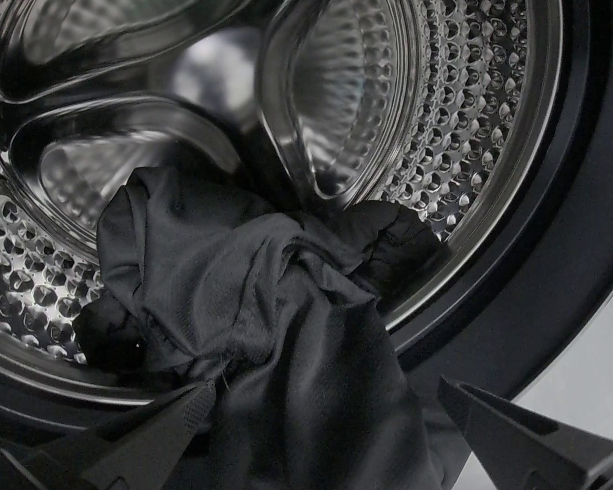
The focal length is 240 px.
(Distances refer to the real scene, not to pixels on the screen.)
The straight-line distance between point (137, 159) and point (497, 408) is 0.32 meters.
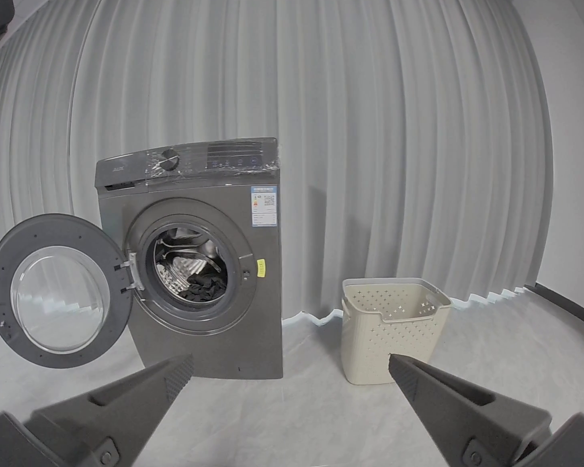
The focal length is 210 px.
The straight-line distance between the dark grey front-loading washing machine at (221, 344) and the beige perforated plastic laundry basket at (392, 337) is 0.58 meters.
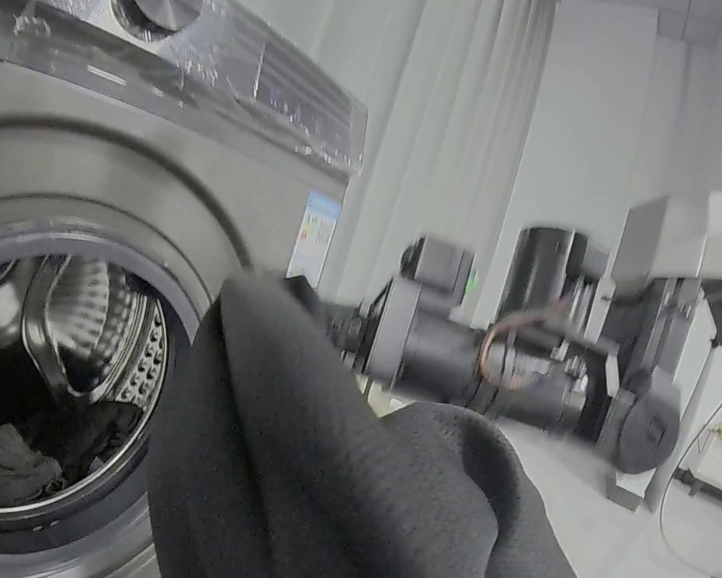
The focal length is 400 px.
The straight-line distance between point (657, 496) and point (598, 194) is 1.74 meters.
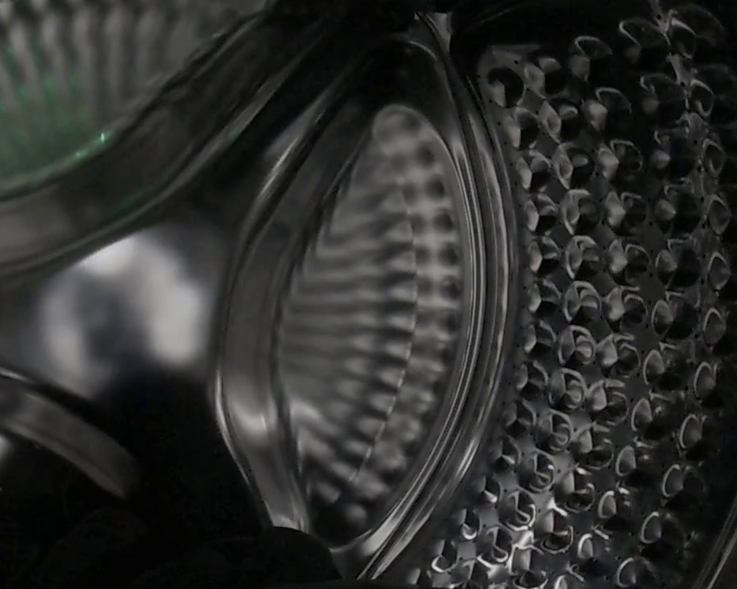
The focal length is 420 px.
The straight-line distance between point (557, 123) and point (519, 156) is 0.03 meters.
